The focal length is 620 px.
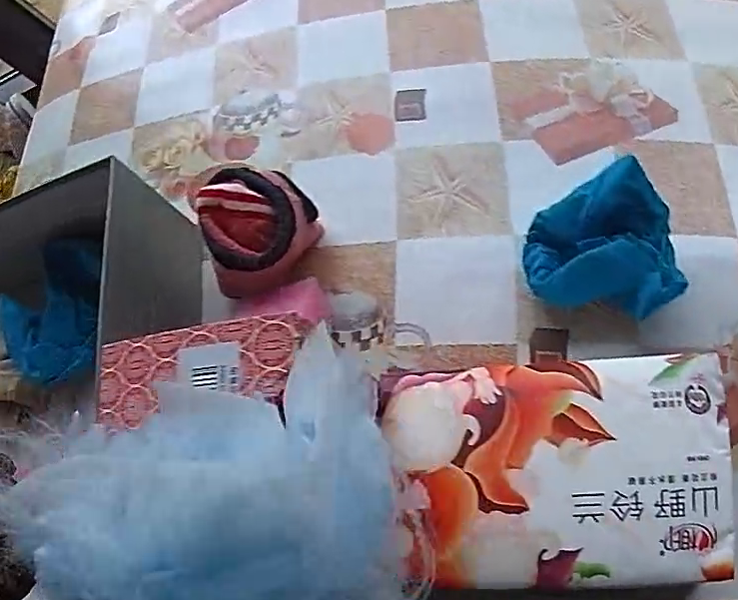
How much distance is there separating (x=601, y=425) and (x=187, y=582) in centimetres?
19.9

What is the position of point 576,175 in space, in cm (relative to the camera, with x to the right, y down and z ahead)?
(12.0, -7.7, 34.1)

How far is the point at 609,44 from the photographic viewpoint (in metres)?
0.364

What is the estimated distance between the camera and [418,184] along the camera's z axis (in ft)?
1.194

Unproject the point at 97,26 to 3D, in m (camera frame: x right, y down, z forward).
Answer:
(-0.236, -0.275, 0.507)

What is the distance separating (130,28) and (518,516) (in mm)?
499

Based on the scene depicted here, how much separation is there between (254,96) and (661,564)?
0.378 meters

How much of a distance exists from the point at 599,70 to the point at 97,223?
33.2 cm

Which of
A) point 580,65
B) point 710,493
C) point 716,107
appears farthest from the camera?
point 580,65

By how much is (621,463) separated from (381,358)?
14.7 cm

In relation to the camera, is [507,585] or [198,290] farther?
[198,290]

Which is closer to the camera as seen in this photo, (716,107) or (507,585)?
(507,585)

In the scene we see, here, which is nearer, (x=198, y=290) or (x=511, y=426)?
(x=511, y=426)

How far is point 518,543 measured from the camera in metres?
0.224

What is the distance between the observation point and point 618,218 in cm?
28.1

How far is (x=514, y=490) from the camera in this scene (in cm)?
23.0

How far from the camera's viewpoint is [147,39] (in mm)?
477

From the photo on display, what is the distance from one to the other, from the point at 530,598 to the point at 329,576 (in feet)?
0.773

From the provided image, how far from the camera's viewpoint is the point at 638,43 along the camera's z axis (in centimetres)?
35.9

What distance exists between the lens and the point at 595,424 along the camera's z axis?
0.763 ft

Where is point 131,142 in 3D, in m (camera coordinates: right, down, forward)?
(-0.174, -0.129, 0.441)

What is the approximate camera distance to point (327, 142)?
0.391 metres

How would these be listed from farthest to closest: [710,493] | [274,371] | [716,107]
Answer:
1. [716,107]
2. [710,493]
3. [274,371]
